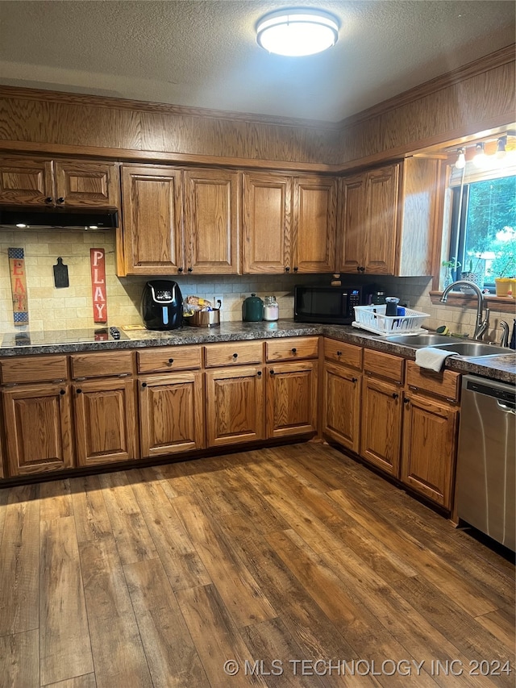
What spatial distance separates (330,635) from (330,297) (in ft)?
8.03

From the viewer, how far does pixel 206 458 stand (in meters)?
3.65

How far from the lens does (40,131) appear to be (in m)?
3.16

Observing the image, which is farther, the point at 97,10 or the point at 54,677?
the point at 97,10

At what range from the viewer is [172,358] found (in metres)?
3.37

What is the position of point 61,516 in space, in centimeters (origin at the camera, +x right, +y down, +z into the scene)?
(-110, 96, 282)

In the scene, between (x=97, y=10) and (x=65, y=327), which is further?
(x=65, y=327)

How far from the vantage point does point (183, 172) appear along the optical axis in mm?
3568

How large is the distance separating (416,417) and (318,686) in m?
1.58

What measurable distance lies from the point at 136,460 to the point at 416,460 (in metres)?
1.83

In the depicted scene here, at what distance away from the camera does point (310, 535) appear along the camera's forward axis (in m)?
2.63

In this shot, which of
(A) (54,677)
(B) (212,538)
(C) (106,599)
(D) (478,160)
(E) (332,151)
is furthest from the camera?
(E) (332,151)

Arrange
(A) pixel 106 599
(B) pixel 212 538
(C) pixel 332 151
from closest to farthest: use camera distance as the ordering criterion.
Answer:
(A) pixel 106 599 < (B) pixel 212 538 < (C) pixel 332 151

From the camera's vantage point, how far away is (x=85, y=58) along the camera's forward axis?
2.65m

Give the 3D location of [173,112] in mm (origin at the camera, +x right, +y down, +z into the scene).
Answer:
(-575, -1580, 3449)

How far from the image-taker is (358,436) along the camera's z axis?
3459 mm

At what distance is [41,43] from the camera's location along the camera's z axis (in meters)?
2.46

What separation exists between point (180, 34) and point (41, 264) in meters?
1.89

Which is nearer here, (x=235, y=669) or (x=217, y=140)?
(x=235, y=669)

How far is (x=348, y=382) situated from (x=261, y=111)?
6.63 ft

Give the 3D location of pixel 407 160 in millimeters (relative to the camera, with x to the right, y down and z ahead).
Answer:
(991, -1218, 3348)

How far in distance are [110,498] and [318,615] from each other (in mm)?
1526

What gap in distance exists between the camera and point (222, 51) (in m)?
2.56
